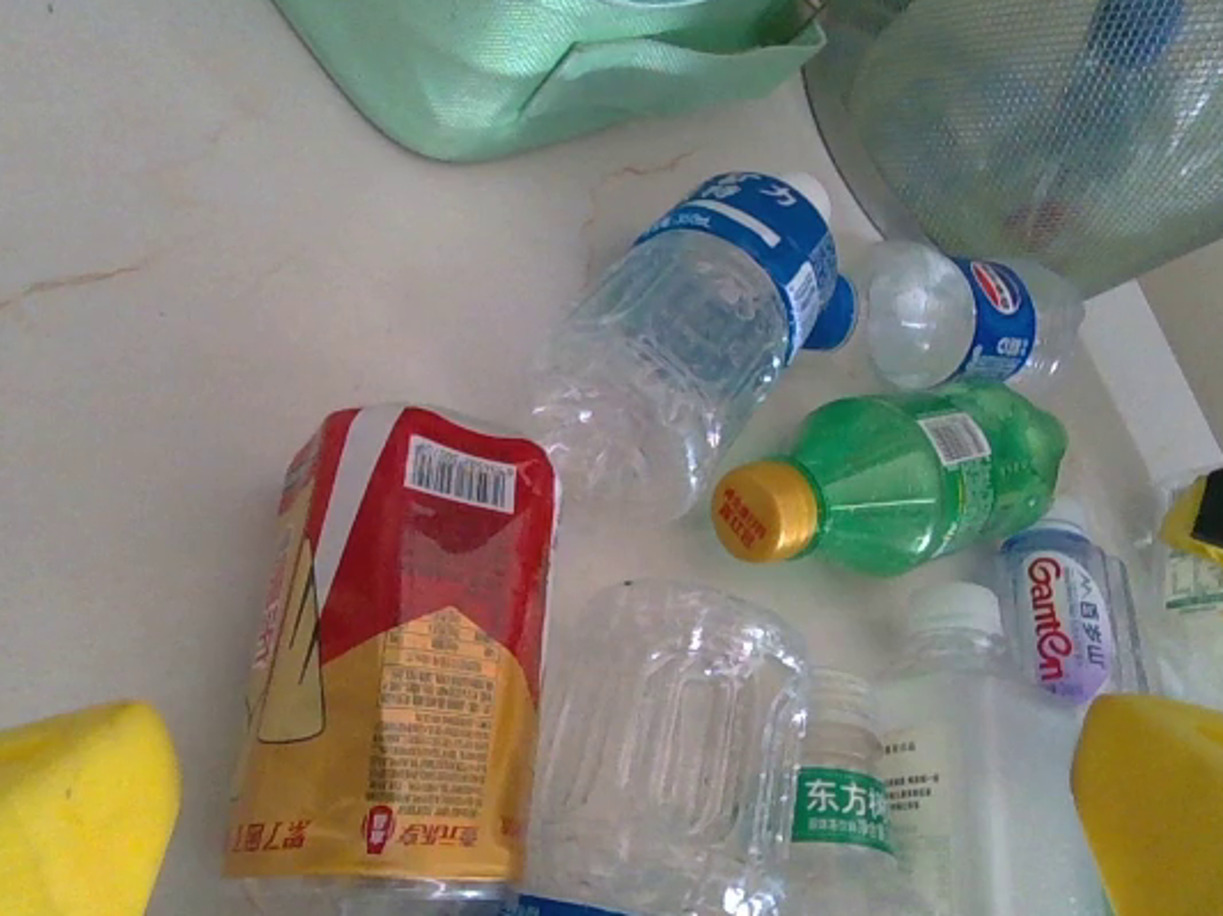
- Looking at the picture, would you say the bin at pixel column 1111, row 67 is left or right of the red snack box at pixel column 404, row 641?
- Right
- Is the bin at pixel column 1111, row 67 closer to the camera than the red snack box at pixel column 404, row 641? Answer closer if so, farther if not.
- Farther
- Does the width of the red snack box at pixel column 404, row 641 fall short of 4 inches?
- Yep
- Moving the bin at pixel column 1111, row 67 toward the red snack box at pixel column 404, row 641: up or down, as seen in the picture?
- Down
